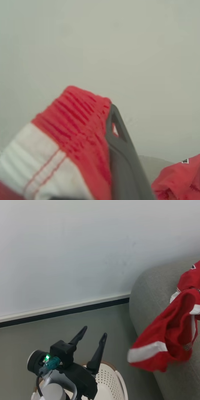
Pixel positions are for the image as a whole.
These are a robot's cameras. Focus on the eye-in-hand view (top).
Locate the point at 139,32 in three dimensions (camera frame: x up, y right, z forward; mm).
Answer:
(179, 106, 545)

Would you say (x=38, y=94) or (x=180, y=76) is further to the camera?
(x=38, y=94)

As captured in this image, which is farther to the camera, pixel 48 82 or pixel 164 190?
pixel 48 82

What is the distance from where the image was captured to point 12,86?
2.220 feet

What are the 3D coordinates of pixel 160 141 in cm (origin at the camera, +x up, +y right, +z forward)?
(-12.7, 18.8, 62.9)

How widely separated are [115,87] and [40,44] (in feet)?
0.827

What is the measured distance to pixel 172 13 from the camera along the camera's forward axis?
51.2 centimetres

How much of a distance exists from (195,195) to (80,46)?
46.4 centimetres

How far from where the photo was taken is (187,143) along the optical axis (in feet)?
2.008

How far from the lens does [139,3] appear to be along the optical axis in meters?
0.523

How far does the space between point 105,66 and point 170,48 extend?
181 millimetres

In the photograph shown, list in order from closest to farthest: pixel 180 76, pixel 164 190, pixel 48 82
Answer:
pixel 164 190, pixel 180 76, pixel 48 82

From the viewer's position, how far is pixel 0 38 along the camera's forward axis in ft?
2.084

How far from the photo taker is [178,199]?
0.928 ft

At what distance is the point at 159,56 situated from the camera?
0.552m

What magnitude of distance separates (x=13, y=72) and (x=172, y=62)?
0.477 metres

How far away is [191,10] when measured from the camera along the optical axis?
0.500 meters

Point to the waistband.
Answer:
(63, 140)
